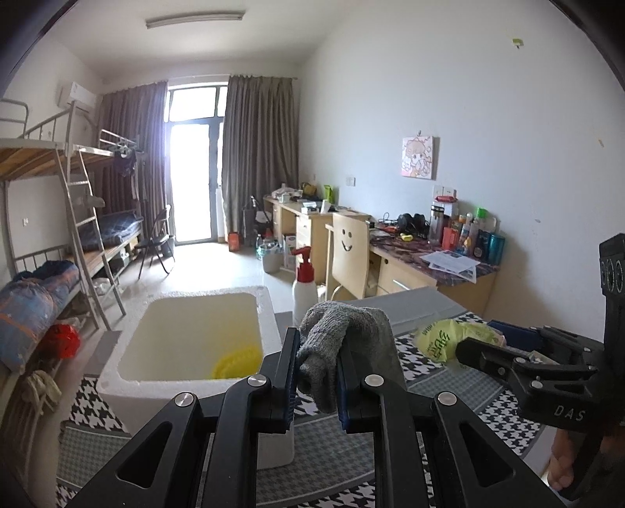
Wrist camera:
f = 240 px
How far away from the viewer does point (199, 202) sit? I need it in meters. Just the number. 3.345
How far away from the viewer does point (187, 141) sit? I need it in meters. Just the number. 2.919
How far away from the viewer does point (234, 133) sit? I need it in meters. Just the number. 3.012
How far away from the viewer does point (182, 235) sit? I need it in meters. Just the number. 3.411
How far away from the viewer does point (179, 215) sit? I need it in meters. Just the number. 3.282
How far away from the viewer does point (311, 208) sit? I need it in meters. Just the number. 1.930
